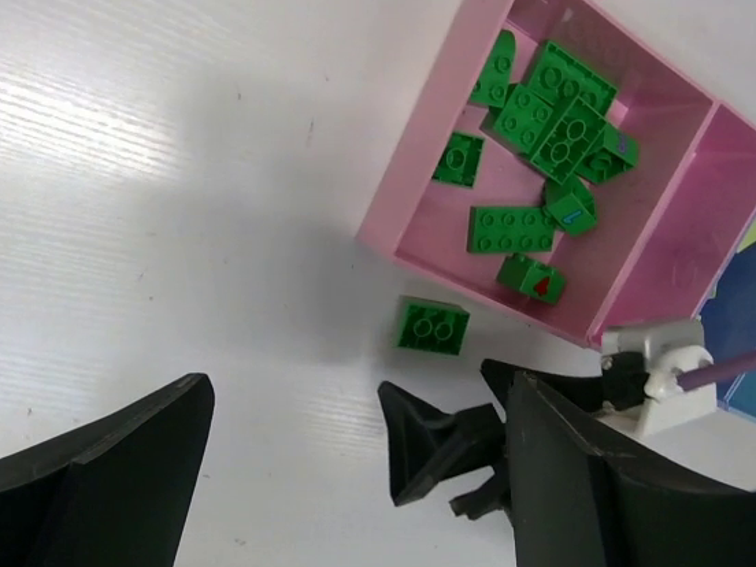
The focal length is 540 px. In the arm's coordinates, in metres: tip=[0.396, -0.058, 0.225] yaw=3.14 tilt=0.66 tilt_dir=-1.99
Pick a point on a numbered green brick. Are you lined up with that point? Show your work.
Numbered green brick: pixel (560, 77)
Spot straight below the gripper: (255, 267)
Gap right in the picture ≈ 0.193 m
Gap up in the picture ≈ 0.116 m
Picture right, in the arm's axes = (cos(yaw), sin(yaw)) = (cos(3.14), sin(3.14)) = (-1.000, 0.002)
Picture up, in the arm's axes = (-sin(yaw), cos(yaw)) = (-0.002, -1.000)
Move = gap right · picture right + gap up · picture up = 0.193 · (-1.000, 0.002) + 0.116 · (-0.002, -1.000) = (-0.193, -0.116) m
Target = tip + move = (0.396, -0.058) + (-0.193, -0.116) = (0.203, -0.174) m
Length of the move = √((-0.193)² + (-0.116)²) = 0.225 m
Lined up (within 0.02 m)? 0.225 ≥ 0.02, so no
